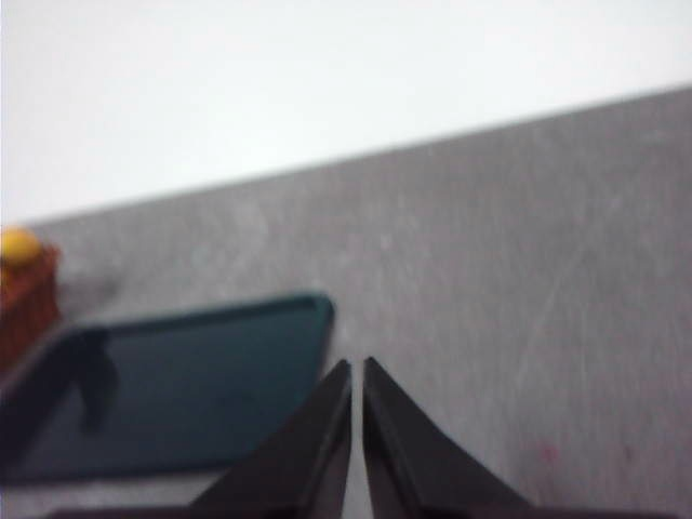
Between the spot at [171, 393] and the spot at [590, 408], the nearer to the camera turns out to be the spot at [590, 408].
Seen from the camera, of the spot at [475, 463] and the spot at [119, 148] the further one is the spot at [119, 148].
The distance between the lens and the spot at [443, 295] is 0.38 m.
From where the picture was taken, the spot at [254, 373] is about 0.35 m away.
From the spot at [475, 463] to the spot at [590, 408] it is 0.22 m.
